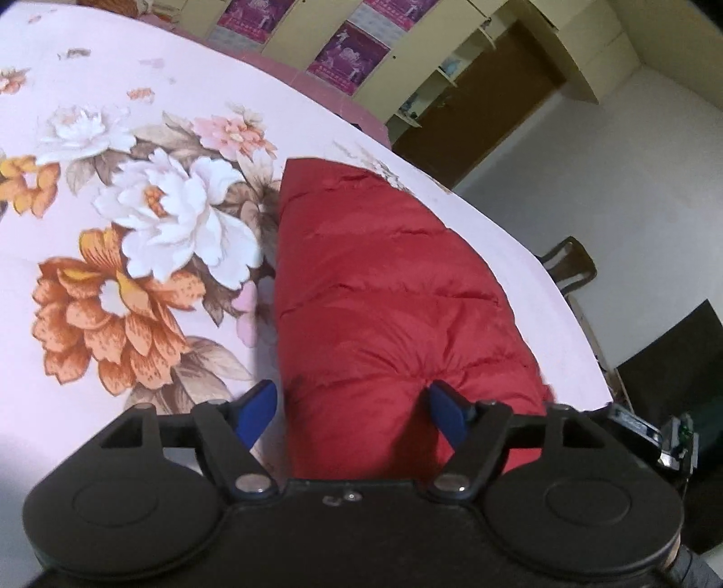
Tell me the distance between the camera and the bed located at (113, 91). 202 mm, roughly.
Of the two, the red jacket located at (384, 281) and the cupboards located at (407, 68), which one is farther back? It's the cupboards.
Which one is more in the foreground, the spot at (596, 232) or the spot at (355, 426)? The closer one is the spot at (355, 426).
